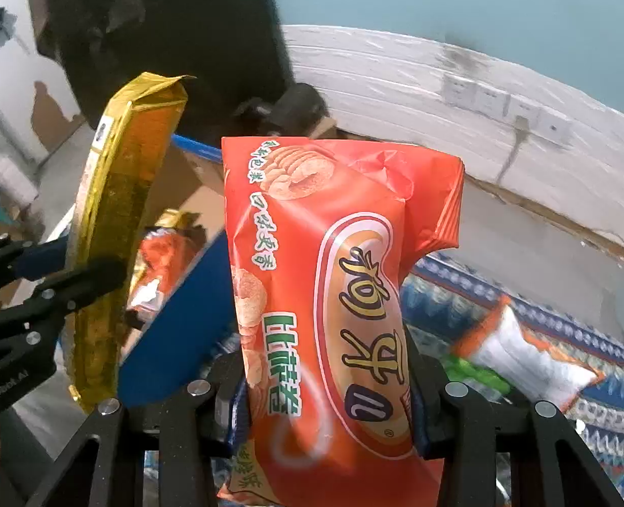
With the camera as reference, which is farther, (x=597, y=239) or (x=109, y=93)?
(x=597, y=239)

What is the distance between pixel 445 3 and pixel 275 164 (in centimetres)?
69.9

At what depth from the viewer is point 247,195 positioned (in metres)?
0.094

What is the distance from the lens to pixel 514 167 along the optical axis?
0.700m

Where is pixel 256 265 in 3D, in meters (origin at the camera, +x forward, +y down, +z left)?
(0.090, 0.003, 0.016)

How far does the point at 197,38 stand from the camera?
1.957ft

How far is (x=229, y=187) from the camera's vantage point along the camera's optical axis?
0.323 ft

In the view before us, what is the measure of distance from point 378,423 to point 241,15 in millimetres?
910

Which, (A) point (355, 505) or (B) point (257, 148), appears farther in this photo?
(B) point (257, 148)

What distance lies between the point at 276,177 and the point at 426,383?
0.076 m

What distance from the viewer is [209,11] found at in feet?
1.874

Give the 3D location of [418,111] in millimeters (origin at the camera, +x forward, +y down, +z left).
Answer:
(770, -395, -292)

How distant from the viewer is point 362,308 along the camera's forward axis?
0.270ft

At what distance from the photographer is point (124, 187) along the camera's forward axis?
132 mm

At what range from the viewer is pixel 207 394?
77 millimetres

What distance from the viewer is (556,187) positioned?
64.2cm

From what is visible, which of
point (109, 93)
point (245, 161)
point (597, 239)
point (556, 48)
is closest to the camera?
point (245, 161)

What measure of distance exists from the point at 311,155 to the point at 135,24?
0.701 meters

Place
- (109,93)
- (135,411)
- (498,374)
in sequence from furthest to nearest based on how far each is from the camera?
(109,93)
(498,374)
(135,411)

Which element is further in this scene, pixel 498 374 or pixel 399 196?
pixel 498 374

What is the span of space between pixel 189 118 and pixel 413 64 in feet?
1.948

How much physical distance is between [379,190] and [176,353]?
280mm

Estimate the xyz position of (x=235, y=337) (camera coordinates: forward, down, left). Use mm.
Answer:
(329, 92, 85)
